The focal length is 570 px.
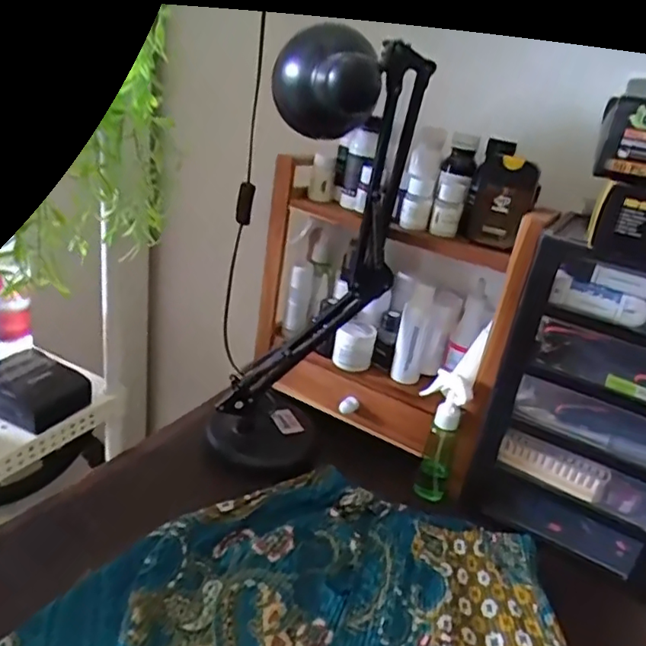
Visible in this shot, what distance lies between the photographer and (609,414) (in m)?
0.57

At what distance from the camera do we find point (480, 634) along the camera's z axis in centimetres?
52.5

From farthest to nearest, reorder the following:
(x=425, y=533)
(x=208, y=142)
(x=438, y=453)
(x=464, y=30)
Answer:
(x=208, y=142) → (x=438, y=453) → (x=425, y=533) → (x=464, y=30)

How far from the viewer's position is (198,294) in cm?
101.7

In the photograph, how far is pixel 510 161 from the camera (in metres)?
0.58

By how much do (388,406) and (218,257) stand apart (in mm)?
417

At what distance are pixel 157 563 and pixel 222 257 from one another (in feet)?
1.79

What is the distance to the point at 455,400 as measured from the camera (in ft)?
2.10

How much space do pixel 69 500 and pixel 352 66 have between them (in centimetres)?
50.9

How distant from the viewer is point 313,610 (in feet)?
1.74

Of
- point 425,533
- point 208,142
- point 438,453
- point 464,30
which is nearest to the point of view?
point 464,30

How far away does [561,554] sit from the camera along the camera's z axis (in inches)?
24.66

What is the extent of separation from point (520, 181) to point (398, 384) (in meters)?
0.27

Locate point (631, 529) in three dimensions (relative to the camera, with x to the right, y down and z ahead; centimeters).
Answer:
(31.3, 21.0, 58.3)

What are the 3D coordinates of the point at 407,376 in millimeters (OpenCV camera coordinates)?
(103, 66, 702)

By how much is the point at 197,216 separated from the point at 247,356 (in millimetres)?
270

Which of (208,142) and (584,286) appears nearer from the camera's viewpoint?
(584,286)

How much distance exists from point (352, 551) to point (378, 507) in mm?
89

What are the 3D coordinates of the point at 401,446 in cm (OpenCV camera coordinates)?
(9.8, 15.6, 72.2)

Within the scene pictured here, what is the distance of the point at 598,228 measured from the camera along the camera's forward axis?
500 mm

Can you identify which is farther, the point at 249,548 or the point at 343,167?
the point at 343,167

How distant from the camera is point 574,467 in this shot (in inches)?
24.17

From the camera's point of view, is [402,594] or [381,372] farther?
[381,372]
